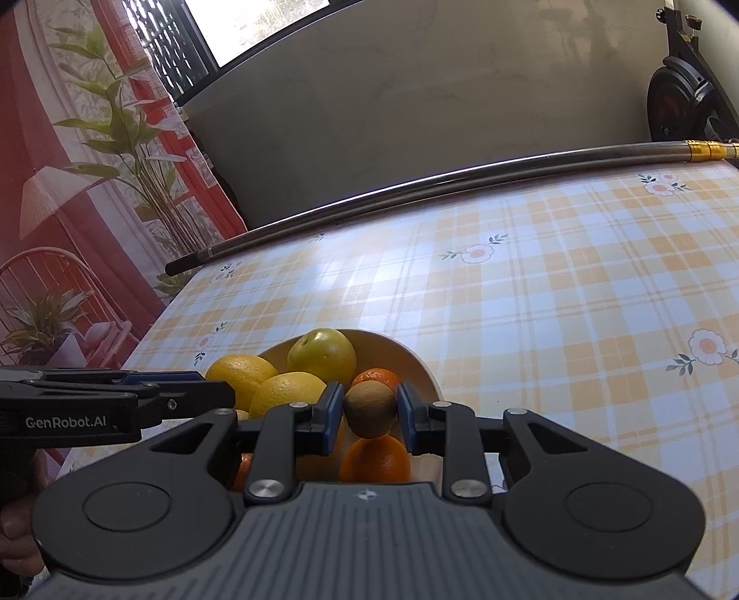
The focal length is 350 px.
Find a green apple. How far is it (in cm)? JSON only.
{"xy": [324, 353], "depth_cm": 21.7}
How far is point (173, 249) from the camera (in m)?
0.863
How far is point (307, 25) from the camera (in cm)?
103.9
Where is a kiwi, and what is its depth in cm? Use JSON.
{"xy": [368, 400], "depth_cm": 12.5}
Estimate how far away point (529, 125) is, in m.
1.120
